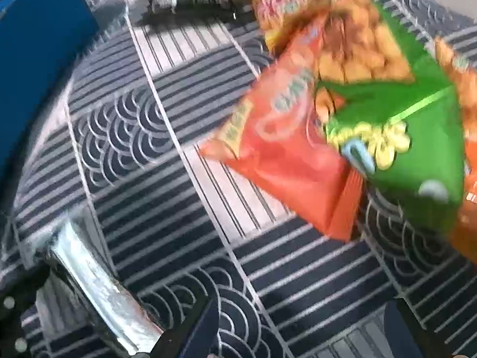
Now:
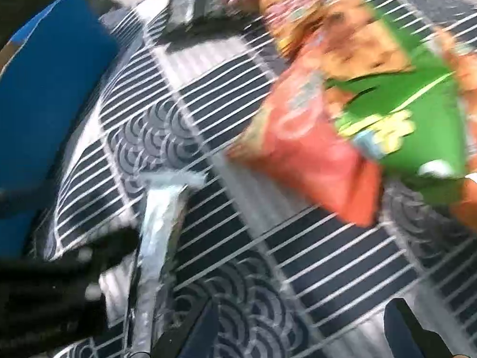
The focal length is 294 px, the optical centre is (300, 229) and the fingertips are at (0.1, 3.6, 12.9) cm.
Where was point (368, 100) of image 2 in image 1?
[362, 108]
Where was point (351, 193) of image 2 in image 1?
[333, 204]
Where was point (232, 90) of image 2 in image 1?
[212, 84]
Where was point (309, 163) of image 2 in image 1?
[290, 169]
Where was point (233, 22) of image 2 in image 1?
[221, 10]
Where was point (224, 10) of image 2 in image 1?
out of view
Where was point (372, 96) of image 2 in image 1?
[366, 104]
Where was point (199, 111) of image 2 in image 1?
[175, 103]
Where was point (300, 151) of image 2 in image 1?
[280, 155]
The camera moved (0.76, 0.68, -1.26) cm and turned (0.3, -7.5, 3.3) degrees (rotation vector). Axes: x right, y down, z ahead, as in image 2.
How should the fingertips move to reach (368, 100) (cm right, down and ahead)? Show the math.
In image 1: (362, 108)
Lens distortion: too large to triangulate
Estimated depth: about 13.3 cm
Right of the camera: about 3.4 cm
Down from the camera: about -6.4 cm
Offset = (right, down, depth) - fingertips = (3.4, -6.4, 13.3) - (0.1, 3.6, 12.9) = (3.3, -10.0, 0.4) cm
Between the fingers? no
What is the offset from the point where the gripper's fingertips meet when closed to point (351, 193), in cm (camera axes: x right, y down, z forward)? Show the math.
In image 1: (333, 204)
Lens distortion: small
Corrected for the turn = (333, 204) rotated by (-0.3, 7.5, -3.3) degrees = (371, 202)
Shift in x = 371 - 351 = 20 px
Pixels from centre = 371 - 300 = 71 px
Depth = (focal length * move right - pixels from centre * move ahead) / shift = (294 * 0.76 - 71 * (-1.26)) / 20 = (223.44 - (-89.46)) / 20 = 312.9 / 20 = 15.6 cm
Right of the camera = (x - centre x) * depth / focal length = (351 - 300) * 15.6 / 294 = 2.7 cm
Down from the camera = (y - centre y) * depth / focal length = (193 - 229) * 15.6 / 294 = -1.9 cm
Offset = (right, down, depth) - fingertips = (2.7, -1.9, 15.6) - (0.1, 3.6, 12.9) = (2.6, -5.5, 2.7) cm
Between the fingers? no
